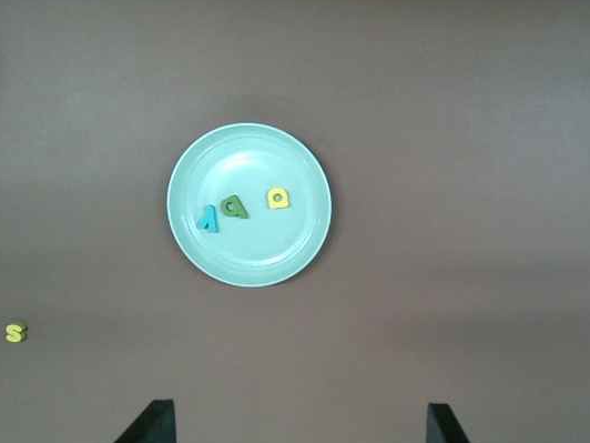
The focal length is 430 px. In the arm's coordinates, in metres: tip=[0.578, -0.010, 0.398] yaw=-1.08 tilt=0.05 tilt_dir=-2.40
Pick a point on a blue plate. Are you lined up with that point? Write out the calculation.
Blue plate: pixel (253, 240)
Where the gripper would land: (318, 252)
Offset right in the picture: about -0.081 m
Offset up in the picture: about 0.017 m
Picture right, in the arm's axes = (cos(yaw), sin(yaw)) = (cos(-1.08), sin(-1.08)) = (0.471, -0.882)
Picture up, in the arm's axes = (-sin(yaw), cos(yaw)) = (0.882, 0.471)
Move = offset right * picture right + offset up * picture up = -0.081 * (0.471, -0.882) + 0.017 * (0.882, 0.471) = (-0.023, 0.079) m
Goal = tip + move = (0.578, -0.010) + (-0.023, 0.079) = (0.555, 0.069) m
Distance to move = sqrt((-0.023)^2 + 0.079^2) = 0.082 m
Lined up (within 0.02 m)? 0.082 >= 0.02, so no
